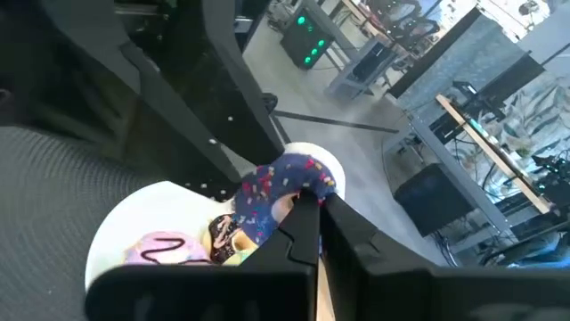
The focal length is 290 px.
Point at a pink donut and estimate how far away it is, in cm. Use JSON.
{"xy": [165, 248], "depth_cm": 26.3}
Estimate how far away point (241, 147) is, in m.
0.122
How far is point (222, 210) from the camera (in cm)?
35.1
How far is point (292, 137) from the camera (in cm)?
241.0
